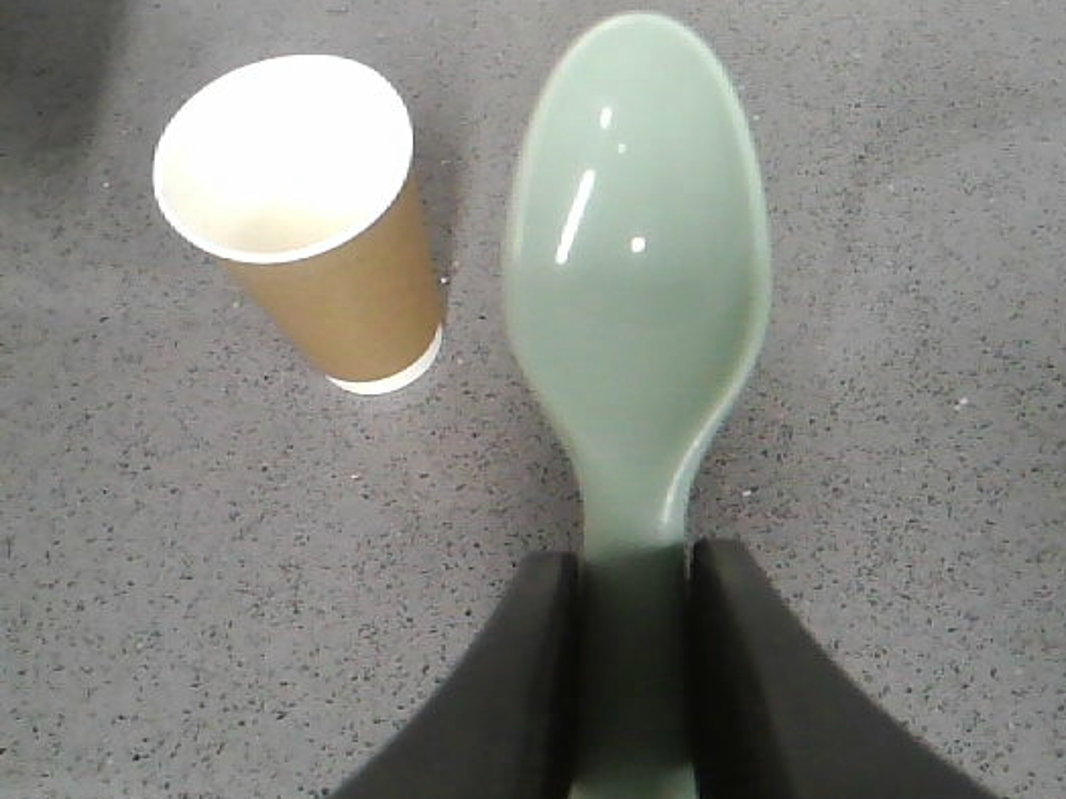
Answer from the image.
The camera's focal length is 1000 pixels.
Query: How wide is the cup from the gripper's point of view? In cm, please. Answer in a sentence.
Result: A grasp on the cup requires a jaw opening of about 8.2 centimetres.
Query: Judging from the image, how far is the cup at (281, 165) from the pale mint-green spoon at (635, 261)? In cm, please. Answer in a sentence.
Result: The cup at (281, 165) and the pale mint-green spoon at (635, 261) sit about 27.6 centimetres from each other.
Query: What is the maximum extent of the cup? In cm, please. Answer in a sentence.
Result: From one end to the other, the cup is roughly 13.0 centimetres.
